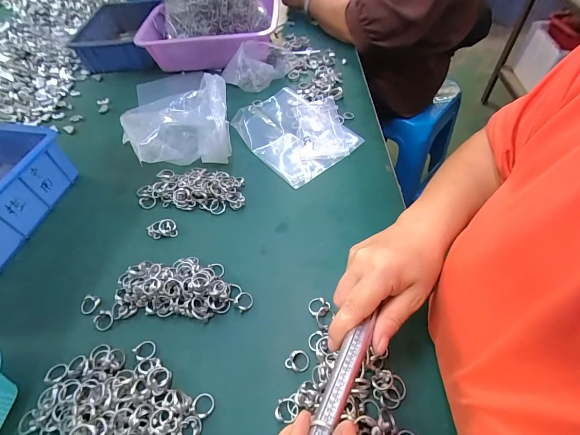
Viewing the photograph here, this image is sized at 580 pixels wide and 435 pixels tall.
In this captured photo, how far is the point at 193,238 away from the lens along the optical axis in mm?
435

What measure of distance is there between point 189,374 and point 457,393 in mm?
250

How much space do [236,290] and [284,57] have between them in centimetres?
53.7

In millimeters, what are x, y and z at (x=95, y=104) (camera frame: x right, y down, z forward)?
(-420, -245, 667)

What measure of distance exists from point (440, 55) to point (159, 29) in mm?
682

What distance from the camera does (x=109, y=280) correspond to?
0.403 m

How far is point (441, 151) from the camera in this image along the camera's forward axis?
119.5 centimetres

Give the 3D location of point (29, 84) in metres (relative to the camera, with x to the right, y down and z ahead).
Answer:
(-0.574, -0.294, 0.681)

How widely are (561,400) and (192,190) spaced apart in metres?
0.438

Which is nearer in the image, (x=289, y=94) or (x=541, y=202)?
(x=541, y=202)

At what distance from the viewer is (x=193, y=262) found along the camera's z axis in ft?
1.282

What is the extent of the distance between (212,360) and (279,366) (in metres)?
0.073

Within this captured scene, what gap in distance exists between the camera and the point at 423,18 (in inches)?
25.22

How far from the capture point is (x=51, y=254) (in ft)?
1.423

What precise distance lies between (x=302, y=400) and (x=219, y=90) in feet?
1.478

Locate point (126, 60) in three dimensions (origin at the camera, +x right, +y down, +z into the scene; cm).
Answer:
(-38.2, -36.5, 72.0)

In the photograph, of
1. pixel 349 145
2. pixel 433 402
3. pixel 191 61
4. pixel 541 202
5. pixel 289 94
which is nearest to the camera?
pixel 541 202

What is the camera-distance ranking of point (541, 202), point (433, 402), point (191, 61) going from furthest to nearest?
point (191, 61) → point (433, 402) → point (541, 202)

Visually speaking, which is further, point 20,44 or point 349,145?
point 20,44

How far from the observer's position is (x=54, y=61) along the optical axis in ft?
2.491

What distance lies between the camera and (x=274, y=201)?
1.526ft

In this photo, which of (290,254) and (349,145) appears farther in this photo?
(349,145)

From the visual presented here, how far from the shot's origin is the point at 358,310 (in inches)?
9.61
